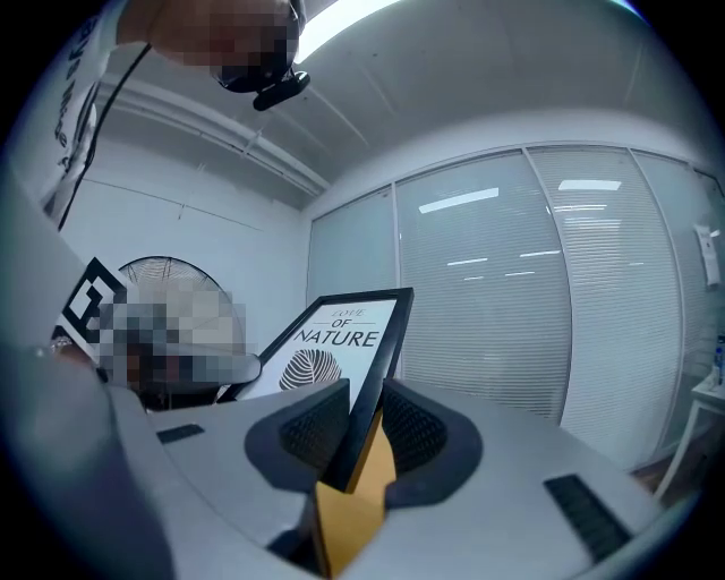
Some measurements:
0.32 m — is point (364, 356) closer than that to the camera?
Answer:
yep
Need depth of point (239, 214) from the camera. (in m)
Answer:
1.54 m
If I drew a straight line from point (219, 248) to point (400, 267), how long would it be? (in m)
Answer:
1.71 m
